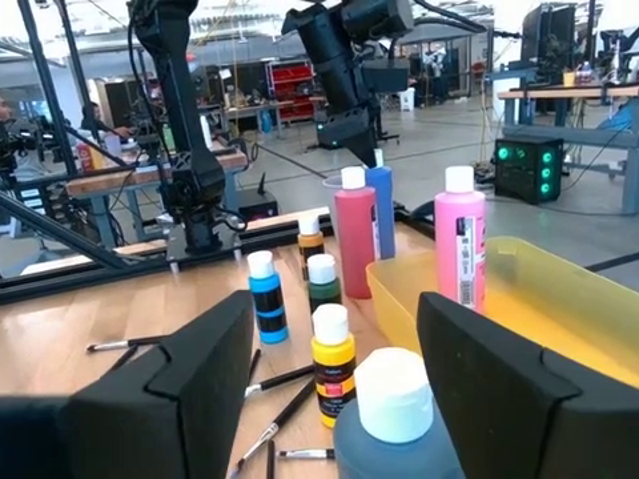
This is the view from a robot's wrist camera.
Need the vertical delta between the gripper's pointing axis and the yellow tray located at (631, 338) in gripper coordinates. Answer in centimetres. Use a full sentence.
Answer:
In the end effector's frame, the yellow tray located at (631, 338)'s up/down displacement from the approach line is 15.4cm down.
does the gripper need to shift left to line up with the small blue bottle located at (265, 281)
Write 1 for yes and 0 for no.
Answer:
1
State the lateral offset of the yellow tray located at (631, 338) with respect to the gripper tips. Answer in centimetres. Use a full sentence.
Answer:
I need to move sideways to line up with the yellow tray located at (631, 338), and the move is 27.0cm to the right.
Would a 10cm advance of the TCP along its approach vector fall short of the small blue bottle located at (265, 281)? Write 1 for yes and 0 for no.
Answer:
1
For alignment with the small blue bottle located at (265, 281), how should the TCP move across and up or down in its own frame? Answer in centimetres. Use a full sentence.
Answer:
The sideways and vertical offset from the gripper's axis to the small blue bottle located at (265, 281) is 4.8cm to the left and 14.9cm down.
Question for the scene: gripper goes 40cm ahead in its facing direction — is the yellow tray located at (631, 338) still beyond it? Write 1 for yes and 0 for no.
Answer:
0
